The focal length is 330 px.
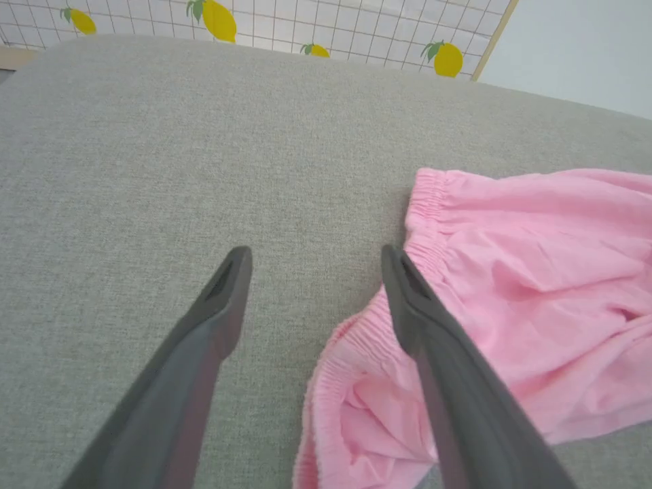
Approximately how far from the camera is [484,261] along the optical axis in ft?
0.61

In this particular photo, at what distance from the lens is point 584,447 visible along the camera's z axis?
18.1 cm

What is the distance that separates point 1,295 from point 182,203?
0.10 metres

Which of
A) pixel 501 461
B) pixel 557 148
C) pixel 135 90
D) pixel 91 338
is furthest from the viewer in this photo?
pixel 557 148

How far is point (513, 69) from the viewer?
1.01 metres

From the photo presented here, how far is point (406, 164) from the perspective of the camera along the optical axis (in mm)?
266

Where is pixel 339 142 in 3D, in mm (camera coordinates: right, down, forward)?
(10, -82, 267)

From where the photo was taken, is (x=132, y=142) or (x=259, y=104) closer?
(x=132, y=142)

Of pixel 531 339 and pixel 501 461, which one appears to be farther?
pixel 531 339

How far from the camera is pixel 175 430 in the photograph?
6.0 centimetres

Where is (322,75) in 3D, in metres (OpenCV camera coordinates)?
(-0.005, -0.172, 0.336)

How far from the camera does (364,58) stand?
79.0 cm

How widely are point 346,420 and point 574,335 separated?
12.5cm

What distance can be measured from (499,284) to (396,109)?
200 millimetres

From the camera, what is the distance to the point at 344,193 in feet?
0.77

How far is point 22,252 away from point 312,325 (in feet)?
0.53

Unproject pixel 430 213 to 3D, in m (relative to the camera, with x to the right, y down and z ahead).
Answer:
(0.063, -0.019, 0.208)

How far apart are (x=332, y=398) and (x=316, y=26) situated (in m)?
0.82

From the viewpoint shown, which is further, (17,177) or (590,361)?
(17,177)

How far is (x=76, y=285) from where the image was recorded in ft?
0.54

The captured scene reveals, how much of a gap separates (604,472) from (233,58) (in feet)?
1.37

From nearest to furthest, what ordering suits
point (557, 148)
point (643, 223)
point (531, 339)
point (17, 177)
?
point (531, 339), point (17, 177), point (643, 223), point (557, 148)

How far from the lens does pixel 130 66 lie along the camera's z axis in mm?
294
